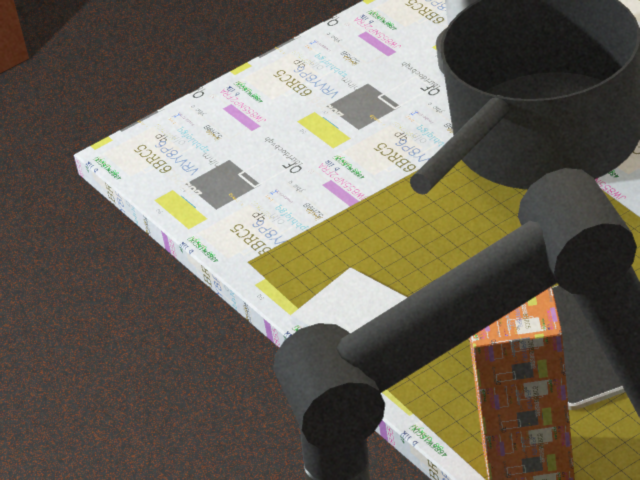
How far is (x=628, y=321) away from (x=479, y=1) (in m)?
0.83

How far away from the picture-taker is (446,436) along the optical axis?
2.06m

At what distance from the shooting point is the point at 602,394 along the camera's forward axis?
6.765 feet

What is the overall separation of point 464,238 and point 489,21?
260 millimetres

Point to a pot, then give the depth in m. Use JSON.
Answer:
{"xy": [538, 68], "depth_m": 2.438}

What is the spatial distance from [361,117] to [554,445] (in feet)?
1.94

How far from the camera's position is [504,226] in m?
2.27

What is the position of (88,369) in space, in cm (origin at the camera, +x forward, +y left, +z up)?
(326.3, 32.9, -18.4)

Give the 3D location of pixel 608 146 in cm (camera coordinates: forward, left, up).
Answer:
(228.7, -28.7, 9.3)

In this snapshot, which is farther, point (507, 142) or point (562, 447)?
point (507, 142)

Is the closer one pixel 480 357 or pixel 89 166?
pixel 480 357

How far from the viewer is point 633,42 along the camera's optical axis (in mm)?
2325

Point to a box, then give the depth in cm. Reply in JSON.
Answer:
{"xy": [524, 394], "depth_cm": 190.8}

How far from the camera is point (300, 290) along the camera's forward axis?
2.23 metres

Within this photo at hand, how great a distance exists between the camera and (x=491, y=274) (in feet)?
5.05

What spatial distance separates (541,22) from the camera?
94.54 inches

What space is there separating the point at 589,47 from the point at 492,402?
611mm

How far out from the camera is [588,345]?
2111 millimetres

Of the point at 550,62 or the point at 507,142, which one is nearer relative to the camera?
the point at 507,142
